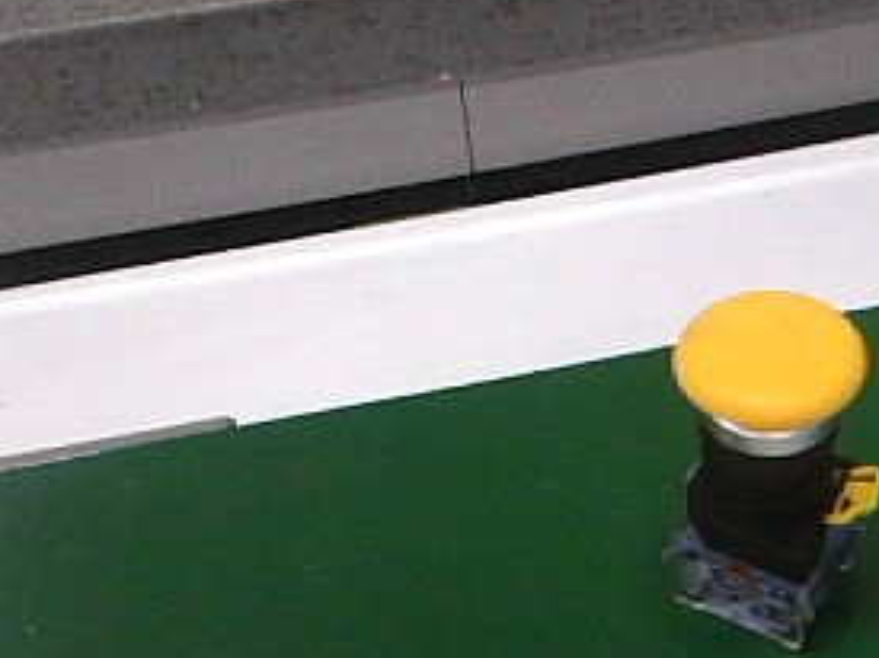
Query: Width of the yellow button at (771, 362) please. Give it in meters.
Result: I'd say 0.036 m.
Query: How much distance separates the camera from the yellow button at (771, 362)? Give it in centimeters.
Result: Estimated at 29.5 cm.
